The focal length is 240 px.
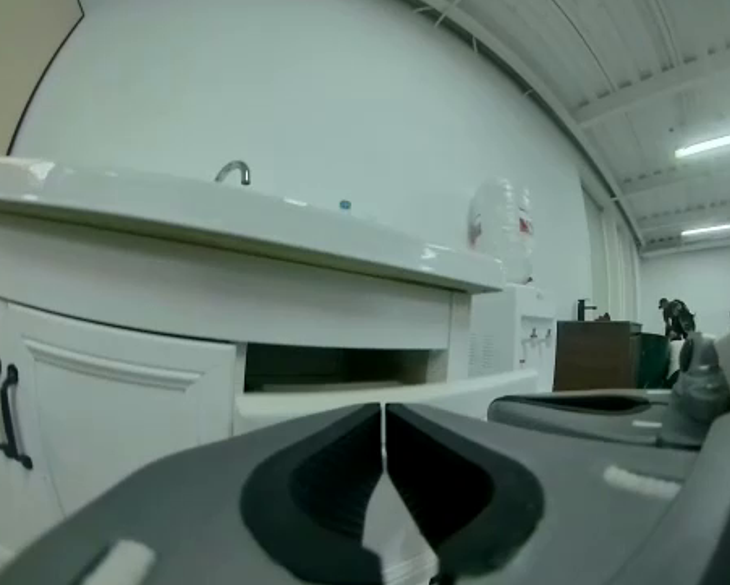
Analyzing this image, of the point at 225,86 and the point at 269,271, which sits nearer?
the point at 269,271

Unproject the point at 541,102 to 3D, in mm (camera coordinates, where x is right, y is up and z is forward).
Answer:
(1625, 1760, 1577)

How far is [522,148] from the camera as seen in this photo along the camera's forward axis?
1.331 m

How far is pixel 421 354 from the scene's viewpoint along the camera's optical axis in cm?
39.9

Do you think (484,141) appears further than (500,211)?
Yes

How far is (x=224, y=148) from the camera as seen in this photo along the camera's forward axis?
62.3cm

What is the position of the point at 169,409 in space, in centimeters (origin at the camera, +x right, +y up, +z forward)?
(-20.3, -12.1, 20.4)

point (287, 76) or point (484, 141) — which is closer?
point (287, 76)

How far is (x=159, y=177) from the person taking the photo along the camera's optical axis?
6.72 inches

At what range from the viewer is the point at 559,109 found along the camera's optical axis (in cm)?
151.8

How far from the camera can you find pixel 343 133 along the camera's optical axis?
2.591 ft

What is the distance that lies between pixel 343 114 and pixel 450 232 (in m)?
0.639

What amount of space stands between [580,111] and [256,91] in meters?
2.925

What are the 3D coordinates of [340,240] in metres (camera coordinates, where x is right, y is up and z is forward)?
(-0.025, 0.052, 0.242)

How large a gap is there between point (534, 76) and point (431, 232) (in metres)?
1.908

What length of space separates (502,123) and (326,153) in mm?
1302

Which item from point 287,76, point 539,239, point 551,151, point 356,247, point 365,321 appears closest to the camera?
point 356,247

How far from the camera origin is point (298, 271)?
0.274 metres

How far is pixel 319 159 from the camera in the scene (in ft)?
2.463

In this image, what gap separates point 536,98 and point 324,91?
84.18 inches

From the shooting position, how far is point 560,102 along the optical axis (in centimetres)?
148.7

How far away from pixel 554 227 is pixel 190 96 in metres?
2.127

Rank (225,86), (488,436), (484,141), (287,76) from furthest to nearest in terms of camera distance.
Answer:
(484,141), (287,76), (225,86), (488,436)
